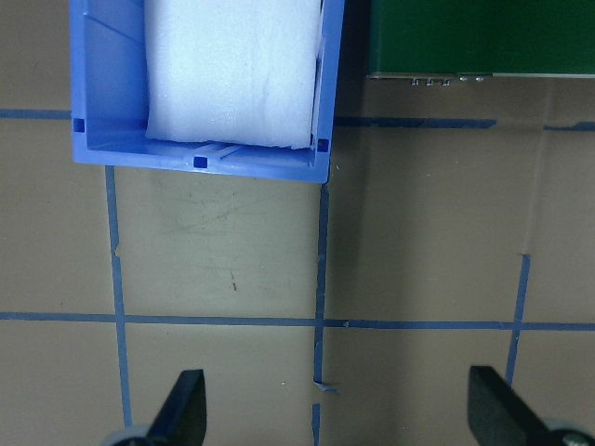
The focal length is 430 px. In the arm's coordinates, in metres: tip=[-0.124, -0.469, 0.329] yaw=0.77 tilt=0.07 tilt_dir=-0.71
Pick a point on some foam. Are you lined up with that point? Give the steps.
Foam: pixel (232, 62)
Going straight down, the gripper lands at: (310, 219)
Error right in the picture ≈ -0.074 m
Error up in the picture ≈ 0.165 m
Picture right, in the arm's axes = (cos(yaw), sin(yaw)) = (cos(0.77), sin(0.77)) = (0.718, 0.696)
Picture up, in the arm's axes = (-sin(yaw), cos(yaw)) = (-0.696, 0.718)
Move = error right × picture right + error up × picture up = -0.074 × (0.718, 0.696) + 0.165 × (-0.696, 0.718) = (-0.168, 0.067) m
Goal = tip + move = (-0.124, -0.469) + (-0.168, 0.067) = (-0.292, -0.402) m
Distance to move = √((-0.168)² + 0.067²) = 0.181 m
Lined up (within 0.02 m)? 0.181 ≥ 0.02, so no
